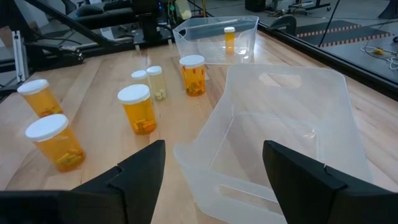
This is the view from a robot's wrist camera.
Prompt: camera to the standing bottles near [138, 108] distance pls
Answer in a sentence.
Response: Relative to the camera, the standing bottles near [138, 108] sits at a depth of 28.0 cm.

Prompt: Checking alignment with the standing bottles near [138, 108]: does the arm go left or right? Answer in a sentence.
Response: With the gripper as reference, the standing bottles near [138, 108] sits to the left.

